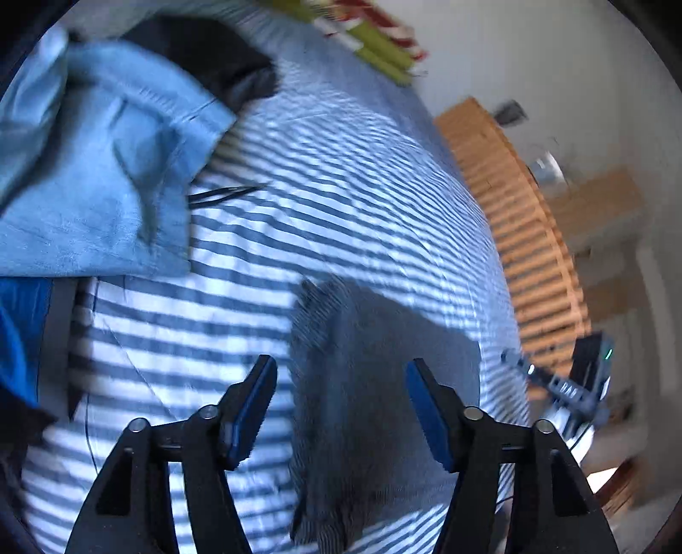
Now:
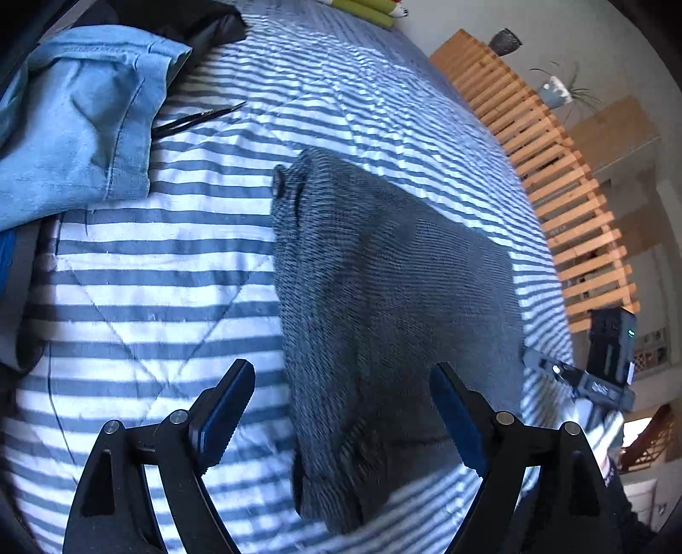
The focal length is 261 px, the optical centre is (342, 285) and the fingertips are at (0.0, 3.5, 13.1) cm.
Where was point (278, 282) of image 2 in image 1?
[292, 369]
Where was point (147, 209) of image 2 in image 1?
[183, 287]
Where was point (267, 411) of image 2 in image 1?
[273, 464]
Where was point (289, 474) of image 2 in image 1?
[284, 508]
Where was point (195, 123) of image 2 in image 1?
[226, 199]
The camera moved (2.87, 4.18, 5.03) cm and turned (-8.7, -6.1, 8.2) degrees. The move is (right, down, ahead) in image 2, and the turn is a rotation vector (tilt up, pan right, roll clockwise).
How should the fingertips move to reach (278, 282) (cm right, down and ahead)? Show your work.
In image 1: (292, 369)
Lens distortion: small
Corrected for the turn = (292, 369) rotated by (8.7, 6.1, -8.2) degrees = (331, 330)
Shift in x = 331 − 278 = 53 px
Pixels from centre = 331 − 342 = -11 px
Depth = (focal length × move right − pixels from centre × move ahead) / shift = (261 × 2.87 − (-11) × 5.03) / 53 = (749.07 − (-55.33)) / 53 = 804.4 / 53 = 15.2 cm
Right of the camera = (x − centre x) × depth / focal length = (278 − 342) × 15.2 / 261 = -3.7 cm
Down from the camera = (y − centre y) × depth / focal length = (282 − 285) × 15.2 / 261 = -0.2 cm
From the fingertips = (right, down, depth) − fingertips = (-3.7, -0.2, 15.2) − (0.0, 3.5, 13.1) = (-3.7, -3.7, 2.1) cm
Would closing now pinch that exact spot? no
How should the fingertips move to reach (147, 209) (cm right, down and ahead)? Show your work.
In image 1: (183, 287)
Lens distortion: too large to triangulate
Depth by eye ≈ 13.6 cm
Right of the camera ≈ -13.3 cm
Down from the camera ≈ -5.2 cm
From the fingertips = (right, down, depth) − fingertips = (-13.3, -5.2, 13.6) − (0.0, 3.5, 13.1) = (-13.3, -8.7, 0.5) cm
Would closing now pinch that exact spot? no
